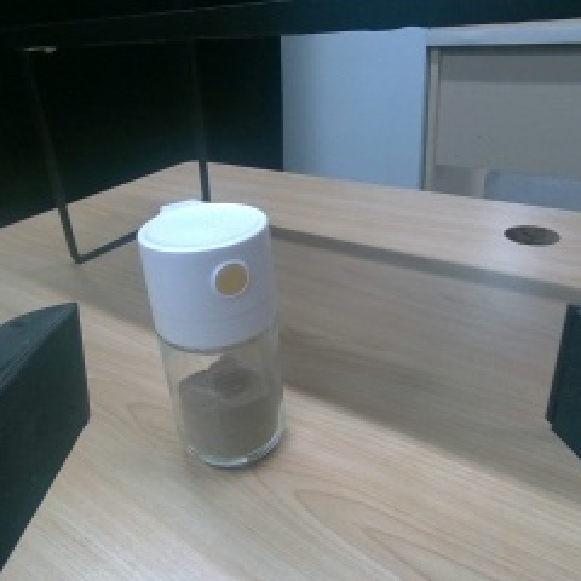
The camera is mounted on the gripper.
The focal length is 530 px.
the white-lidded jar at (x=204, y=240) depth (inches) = 11.4
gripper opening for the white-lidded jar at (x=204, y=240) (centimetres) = 7.1
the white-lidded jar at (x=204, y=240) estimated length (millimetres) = 175
